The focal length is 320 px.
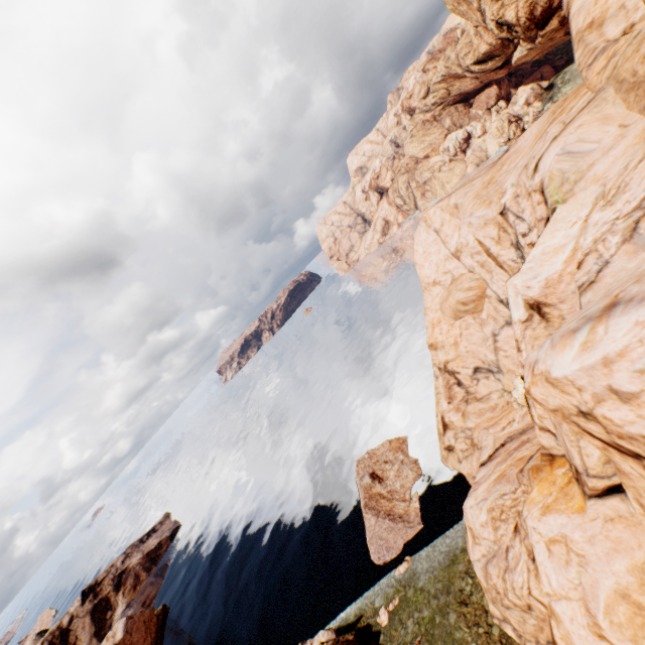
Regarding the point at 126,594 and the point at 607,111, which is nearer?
the point at 607,111

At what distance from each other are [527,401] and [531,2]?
90555 millimetres

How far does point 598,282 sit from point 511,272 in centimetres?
1152

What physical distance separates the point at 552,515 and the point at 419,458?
2391cm

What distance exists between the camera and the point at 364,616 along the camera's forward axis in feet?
91.2

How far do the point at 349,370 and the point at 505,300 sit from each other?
4897cm

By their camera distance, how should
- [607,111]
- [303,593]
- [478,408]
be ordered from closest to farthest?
[607,111], [478,408], [303,593]

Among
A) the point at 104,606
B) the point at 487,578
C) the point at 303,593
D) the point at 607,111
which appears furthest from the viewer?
the point at 104,606

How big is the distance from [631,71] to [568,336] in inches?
523

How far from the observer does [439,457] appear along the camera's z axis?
3491 cm

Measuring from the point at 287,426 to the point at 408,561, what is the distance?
4956 centimetres

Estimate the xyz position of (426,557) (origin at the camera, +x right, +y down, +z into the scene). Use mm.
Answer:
(8955, 20203, 27688)

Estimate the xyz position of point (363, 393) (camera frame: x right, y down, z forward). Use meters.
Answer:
(7.43, 12.93, 58.69)

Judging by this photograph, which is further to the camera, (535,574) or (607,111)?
(535,574)

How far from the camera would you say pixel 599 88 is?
14883 millimetres

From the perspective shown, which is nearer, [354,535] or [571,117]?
[571,117]

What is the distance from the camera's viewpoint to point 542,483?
637 inches

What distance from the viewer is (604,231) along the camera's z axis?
38.3 ft

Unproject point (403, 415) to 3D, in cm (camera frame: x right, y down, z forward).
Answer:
(1130, 1298, 4491)

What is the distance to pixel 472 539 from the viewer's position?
21297 mm

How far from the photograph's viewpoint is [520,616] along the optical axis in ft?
54.3

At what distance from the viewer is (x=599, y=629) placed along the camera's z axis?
38.9 ft

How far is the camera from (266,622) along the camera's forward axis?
37.2 m
